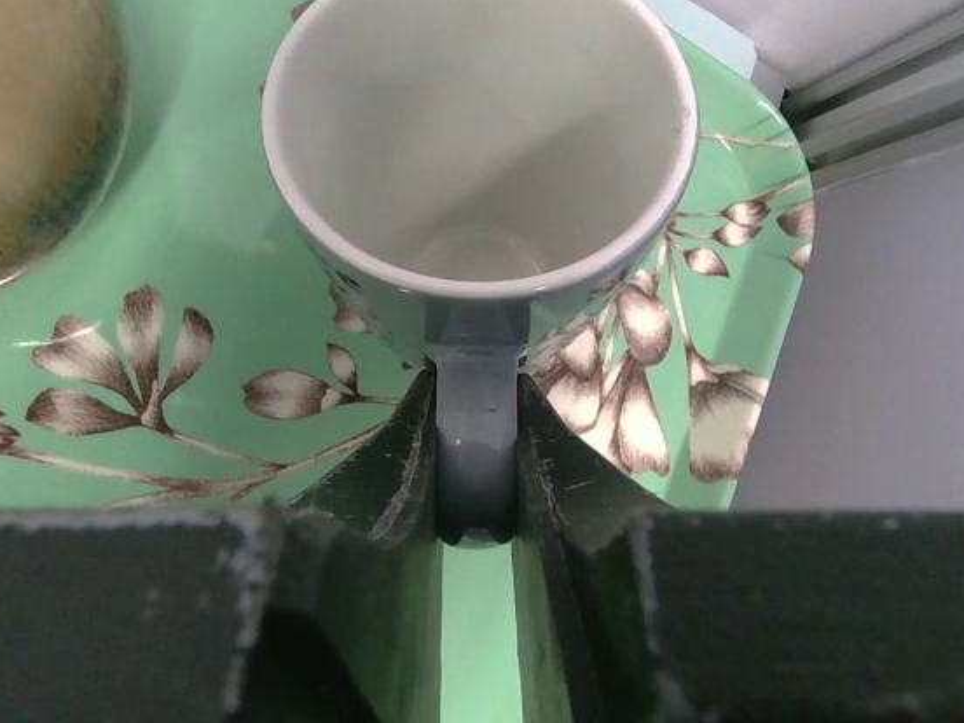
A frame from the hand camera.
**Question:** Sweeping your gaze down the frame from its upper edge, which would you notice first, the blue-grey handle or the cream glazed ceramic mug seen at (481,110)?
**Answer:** the cream glazed ceramic mug

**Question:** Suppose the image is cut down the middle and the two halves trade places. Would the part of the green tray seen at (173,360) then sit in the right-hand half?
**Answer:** yes

